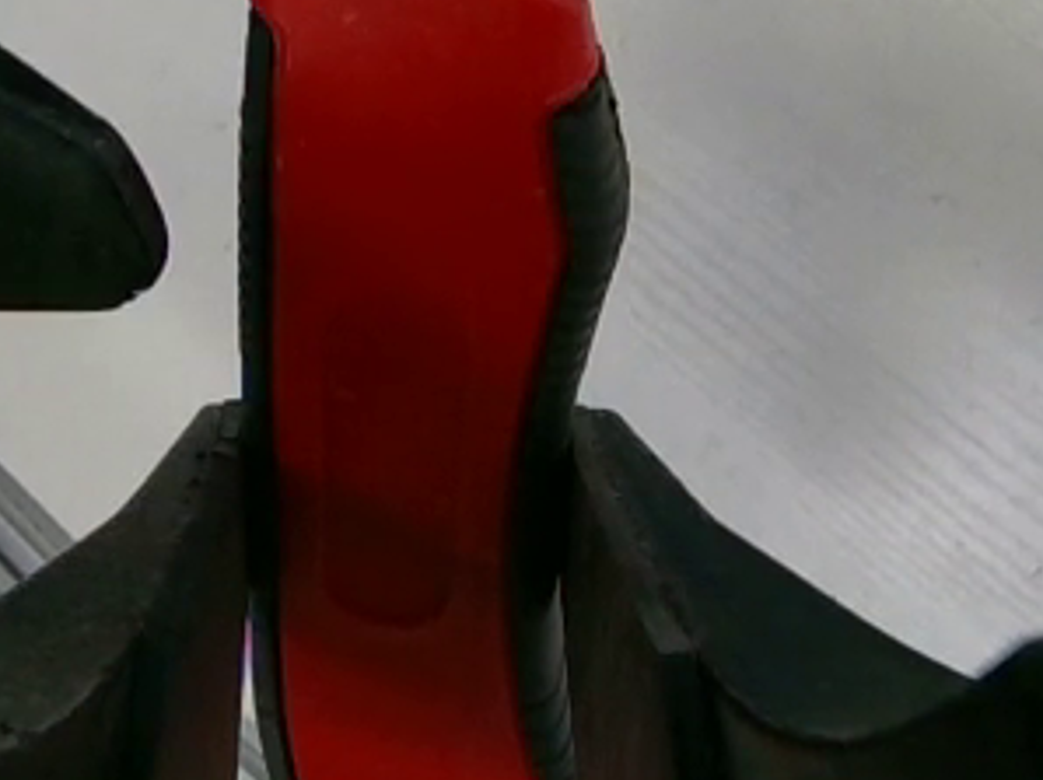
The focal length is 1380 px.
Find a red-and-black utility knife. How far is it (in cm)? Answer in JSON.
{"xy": [432, 148], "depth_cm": 11.3}
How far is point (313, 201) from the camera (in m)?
0.117
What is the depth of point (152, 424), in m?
0.383
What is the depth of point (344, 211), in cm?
11.7
